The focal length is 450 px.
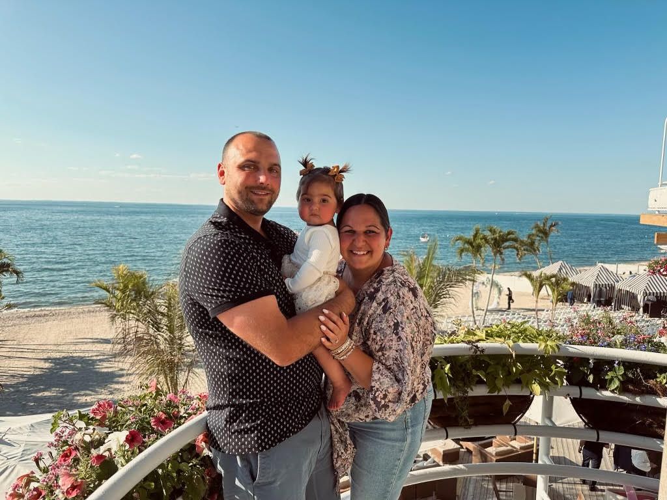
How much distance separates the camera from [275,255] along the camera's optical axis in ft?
6.61

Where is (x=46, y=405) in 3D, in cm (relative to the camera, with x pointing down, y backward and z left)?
(573, -1656, 1059)

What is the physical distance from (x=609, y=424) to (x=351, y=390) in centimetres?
165

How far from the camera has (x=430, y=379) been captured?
215 centimetres

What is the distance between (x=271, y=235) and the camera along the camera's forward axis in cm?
211

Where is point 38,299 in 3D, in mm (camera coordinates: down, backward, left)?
(4323, -38938, 25569)

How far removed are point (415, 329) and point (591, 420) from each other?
1519mm

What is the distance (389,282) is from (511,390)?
1188 millimetres

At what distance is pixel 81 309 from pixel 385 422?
38.1 meters

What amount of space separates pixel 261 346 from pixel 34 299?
149 feet

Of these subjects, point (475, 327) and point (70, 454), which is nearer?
point (70, 454)

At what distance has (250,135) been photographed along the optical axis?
6.36ft

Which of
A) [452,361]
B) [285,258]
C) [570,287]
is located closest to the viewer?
[285,258]

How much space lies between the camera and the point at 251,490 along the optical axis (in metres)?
1.64

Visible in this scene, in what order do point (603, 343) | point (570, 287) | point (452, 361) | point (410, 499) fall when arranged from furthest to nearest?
point (570, 287), point (410, 499), point (603, 343), point (452, 361)

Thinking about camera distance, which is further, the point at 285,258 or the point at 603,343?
the point at 603,343

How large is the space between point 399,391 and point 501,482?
4.04 metres

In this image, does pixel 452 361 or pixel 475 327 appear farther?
pixel 475 327

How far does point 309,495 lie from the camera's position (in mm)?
2029

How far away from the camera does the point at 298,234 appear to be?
228cm

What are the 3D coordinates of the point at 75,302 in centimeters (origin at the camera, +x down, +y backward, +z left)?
(443, -3791, 2176)

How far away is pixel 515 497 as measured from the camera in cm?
412

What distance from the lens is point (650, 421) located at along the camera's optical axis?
248 cm
